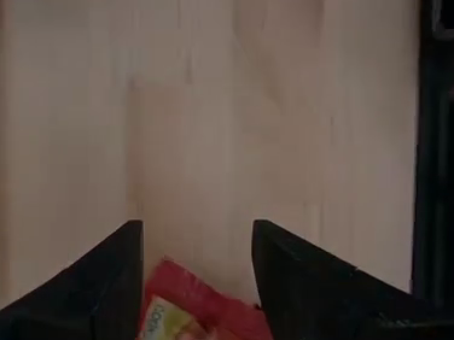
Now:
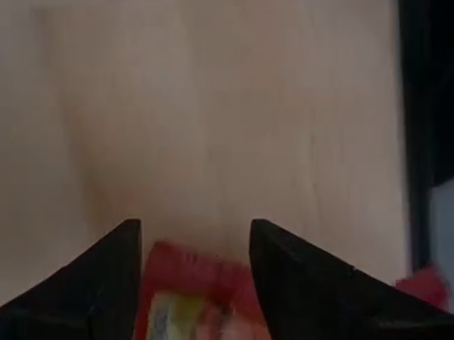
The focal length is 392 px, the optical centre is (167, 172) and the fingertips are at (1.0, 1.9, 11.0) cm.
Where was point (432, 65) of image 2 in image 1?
[446, 185]
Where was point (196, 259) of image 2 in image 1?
[194, 279]
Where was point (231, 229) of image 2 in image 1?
[237, 273]
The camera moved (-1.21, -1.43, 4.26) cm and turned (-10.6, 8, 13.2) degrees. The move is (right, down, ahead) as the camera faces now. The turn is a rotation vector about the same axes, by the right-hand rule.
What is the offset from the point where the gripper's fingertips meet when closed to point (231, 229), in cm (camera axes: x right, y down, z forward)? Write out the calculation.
In image 1: (237, 273)
Lens distortion: small
With the camera's turn undone = (237, 273) rotated by (10.6, -8, -13.2) degrees = (193, 186)
Parallax in y = 186 - 229 = -43 px
Pixels from centre = 186 - 172 = 14 px
Depth = (focal length * move down - pixels from centre * move ahead) / parallax = (392 * (-1.43) - 14 * 4.26) / (-43) = (-560.56 - 59.64) / (-43) = -620.2 / (-43) = 14.4 cm
Right of the camera = (x - centre x) * depth / focal length = (231 - 167) * 14.4 / 392 = 2.4 cm
Down from the camera = (y - centre y) * depth / focal length = (229 - 172) * 14.4 / 392 = 2.1 cm
Offset = (right, down, depth) - fingertips = (2.4, 2.1, 14.4) - (1.0, 1.9, 11.0) = (1.4, 0.2, 3.4) cm
Between the fingers? no
